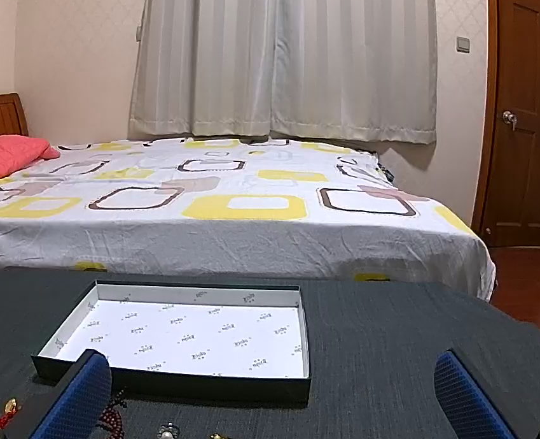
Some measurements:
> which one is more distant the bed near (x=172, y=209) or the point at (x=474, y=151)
The farther one is the point at (x=474, y=151).
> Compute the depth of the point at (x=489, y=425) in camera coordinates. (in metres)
About 0.073 metres from the camera.
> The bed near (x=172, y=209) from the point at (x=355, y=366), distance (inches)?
I'd say 21.4 inches.
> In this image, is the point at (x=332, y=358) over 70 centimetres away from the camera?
No.
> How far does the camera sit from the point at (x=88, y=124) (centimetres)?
216.6 centimetres, roughly.
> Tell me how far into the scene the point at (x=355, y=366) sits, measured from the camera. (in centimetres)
Looks like 45.8 centimetres.
